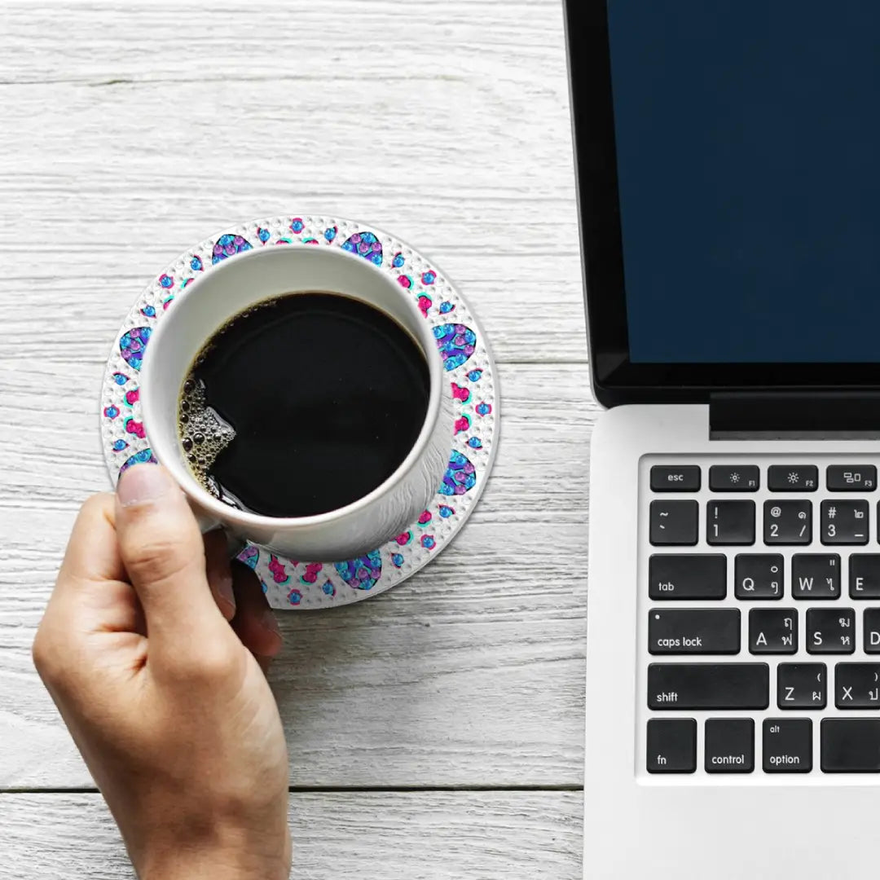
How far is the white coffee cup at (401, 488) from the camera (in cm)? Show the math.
Opposite edges: (296, 245), (296, 560)
Actual size ~ 10.6 cm
Size in pixels = 560 - 245 = 315 px
Focal length ~ 2380 px
Depth = focal length * actual size / size in pixels = 2380 * 10.6 / 315 = 80.1 cm
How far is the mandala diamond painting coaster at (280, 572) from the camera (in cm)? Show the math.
Opposite edges: (100, 413), (500, 413)
Actual size ~ 14.7 cm
Size in pixels = 500 - 100 = 400 px
Depth = focal length * actual size / size in pixels = 2380 * 14.7 / 400 = 87.5 cm
